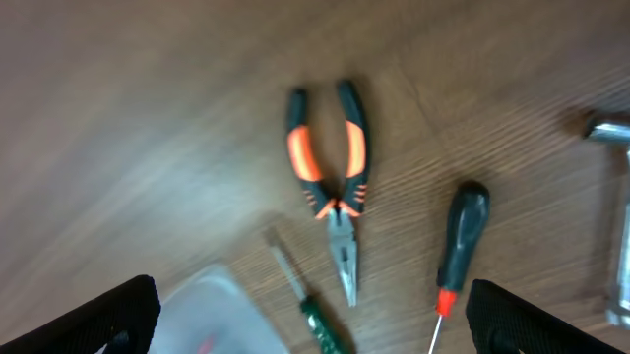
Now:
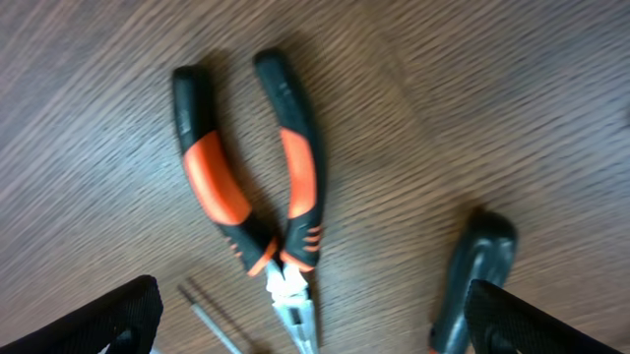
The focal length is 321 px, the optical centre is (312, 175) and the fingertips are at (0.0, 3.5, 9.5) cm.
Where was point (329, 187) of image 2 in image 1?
[372, 163]
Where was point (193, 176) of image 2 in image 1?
[290, 148]
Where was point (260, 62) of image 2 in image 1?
[338, 85]
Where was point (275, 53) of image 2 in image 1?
[348, 82]
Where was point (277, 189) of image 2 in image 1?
[339, 165]
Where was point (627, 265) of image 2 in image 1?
[573, 228]
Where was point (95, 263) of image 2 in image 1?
[213, 213]
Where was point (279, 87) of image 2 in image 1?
[348, 98]
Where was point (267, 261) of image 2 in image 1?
[329, 208]
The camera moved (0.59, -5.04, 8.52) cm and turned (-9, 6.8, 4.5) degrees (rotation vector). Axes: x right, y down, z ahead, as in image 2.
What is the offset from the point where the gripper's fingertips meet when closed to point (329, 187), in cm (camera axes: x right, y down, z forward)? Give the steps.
Same point in image 1: (372, 163)
Lens distortion: small
With the camera's turn undone = (372, 163) rotated by (9, -6.8, -4.5) degrees = (331, 109)
Disparity in y = 109 - 187 = -78 px
Pixels from centre = 109 - 175 = -66 px
Depth = (focal length * move down - pixels from centre * move ahead) / disparity = (321 * (-5.04) - (-66) * 8.52) / (-78) = (-1617.84 - (-562.32)) / (-78) = -1055.52 / (-78) = 13.5 cm
Right of the camera = (x - centre x) * depth / focal length = (329 - 312) * 13.5 / 321 = 0.7 cm
Down from the camera = (y - centre y) * depth / focal length = (187 - 175) * 13.5 / 321 = 0.5 cm
From the fingertips = (right, down, depth) - fingertips = (0.7, 0.5, 13.5) - (0.0, 3.5, 9.5) = (0.7, -3.0, 4.0) cm
Is that point where the fingertips would close? no
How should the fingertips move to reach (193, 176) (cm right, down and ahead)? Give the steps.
Same point in image 1: (290, 148)
Lens distortion: small
With the camera's turn undone = (290, 148) rotated by (9, -6.8, -4.5) degrees = (246, 99)
Disparity in y = 99 - 176 = -77 px
Pixels from centre = 99 - 175 = -76 px
Depth = (focal length * move down - pixels from centre * move ahead) / disparity = (321 * (-5.04) - (-76) * 8.52) / (-77) = (-1617.84 - (-647.52)) / (-77) = -970.32 / (-77) = 12.6 cm
Right of the camera = (x - centre x) * depth / focal length = (193 - 312) * 12.6 / 321 = -4.7 cm
Down from the camera = (y - centre y) * depth / focal length = (176 - 175) * 12.6 / 321 = 0.0 cm
From the fingertips = (right, down, depth) - fingertips = (-4.7, 0.0, 12.6) - (0.0, 3.5, 9.5) = (-4.7, -3.5, 3.1) cm
Is that point where the fingertips would close? no
